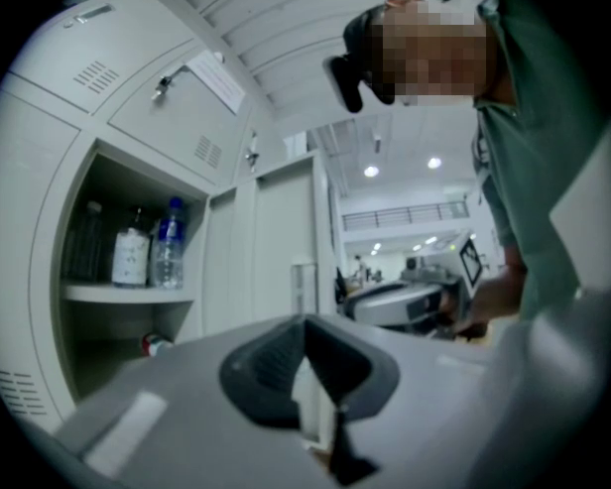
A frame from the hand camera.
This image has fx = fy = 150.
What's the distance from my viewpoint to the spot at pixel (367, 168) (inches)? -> Roughly 210.1 in.
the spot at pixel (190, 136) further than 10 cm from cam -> Yep.
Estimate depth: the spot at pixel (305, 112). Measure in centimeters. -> Roughly 112.7 cm.
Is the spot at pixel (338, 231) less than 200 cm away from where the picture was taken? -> Nope.
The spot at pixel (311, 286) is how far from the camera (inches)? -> Roughly 6.5 in.
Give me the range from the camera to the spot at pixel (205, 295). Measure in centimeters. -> Roughly 24.6 cm.
